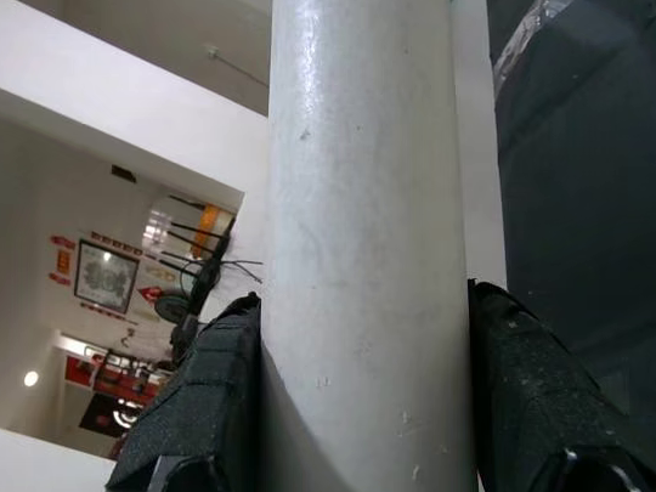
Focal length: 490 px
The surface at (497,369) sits 73mm from the camera.
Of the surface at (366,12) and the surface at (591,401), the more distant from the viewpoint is the surface at (366,12).
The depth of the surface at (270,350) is 79mm.
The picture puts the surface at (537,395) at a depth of 63mm.
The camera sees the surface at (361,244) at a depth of 75mm.
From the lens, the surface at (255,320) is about 88mm away.
